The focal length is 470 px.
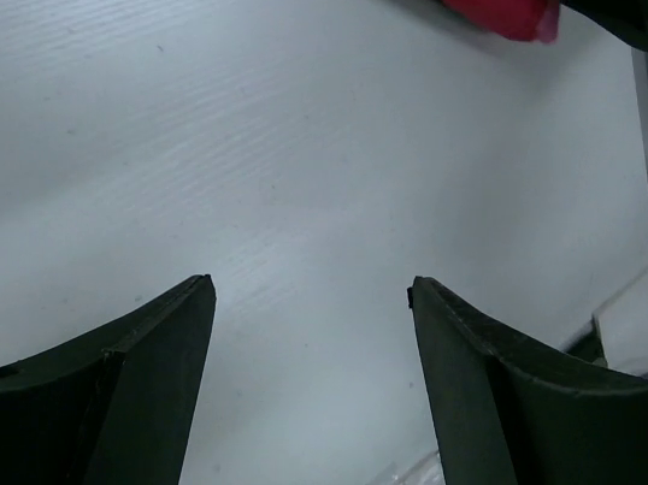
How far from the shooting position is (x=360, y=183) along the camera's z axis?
0.302 meters

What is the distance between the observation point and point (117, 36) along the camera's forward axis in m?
0.226

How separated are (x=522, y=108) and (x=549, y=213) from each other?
3.71 inches

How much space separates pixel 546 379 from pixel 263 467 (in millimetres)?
288

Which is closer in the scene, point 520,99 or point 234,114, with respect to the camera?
point 234,114

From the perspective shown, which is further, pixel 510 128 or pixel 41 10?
pixel 510 128

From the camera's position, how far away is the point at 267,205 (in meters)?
0.278

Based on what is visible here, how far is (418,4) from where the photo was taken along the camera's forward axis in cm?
29.4

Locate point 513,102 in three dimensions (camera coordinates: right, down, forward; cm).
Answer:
(14.2, -10.4, 34.7)

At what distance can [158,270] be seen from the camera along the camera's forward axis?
0.844 ft

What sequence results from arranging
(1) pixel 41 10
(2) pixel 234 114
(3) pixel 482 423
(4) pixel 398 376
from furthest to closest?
(4) pixel 398 376 → (2) pixel 234 114 → (1) pixel 41 10 → (3) pixel 482 423

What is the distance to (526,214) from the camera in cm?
37.8

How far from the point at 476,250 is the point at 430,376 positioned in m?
0.255

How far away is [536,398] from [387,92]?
0.867ft

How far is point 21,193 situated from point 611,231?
464mm

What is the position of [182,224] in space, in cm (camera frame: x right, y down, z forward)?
(-7.7, -1.0, 25.8)

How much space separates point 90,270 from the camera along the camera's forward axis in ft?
0.794

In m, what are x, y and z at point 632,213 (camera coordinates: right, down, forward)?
(0.297, -0.028, 0.444)

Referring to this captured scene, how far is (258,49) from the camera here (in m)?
0.257

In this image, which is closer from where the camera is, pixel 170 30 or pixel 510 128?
pixel 170 30

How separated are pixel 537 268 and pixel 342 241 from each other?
0.635 ft

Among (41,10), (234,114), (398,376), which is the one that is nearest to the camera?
(41,10)

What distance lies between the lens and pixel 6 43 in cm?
20.8
